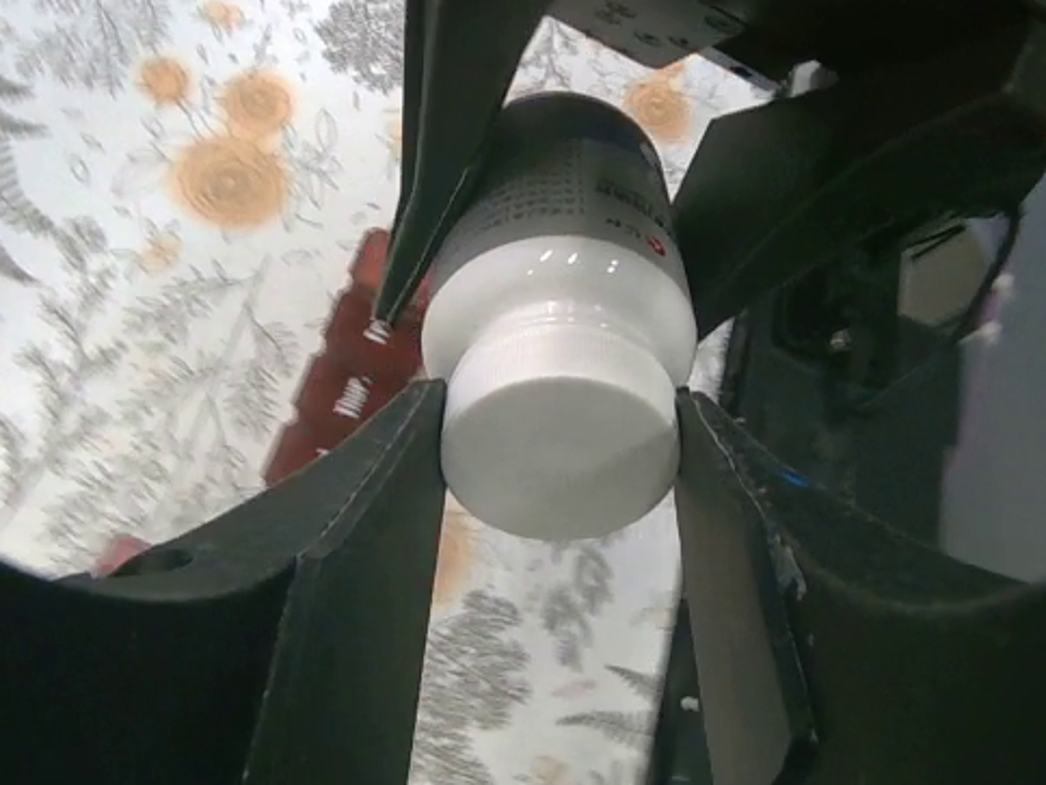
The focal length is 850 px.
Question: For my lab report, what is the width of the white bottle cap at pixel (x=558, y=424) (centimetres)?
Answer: Approximately 3.6cm.

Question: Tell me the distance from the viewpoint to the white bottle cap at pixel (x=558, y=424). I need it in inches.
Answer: The depth is 5.1in.

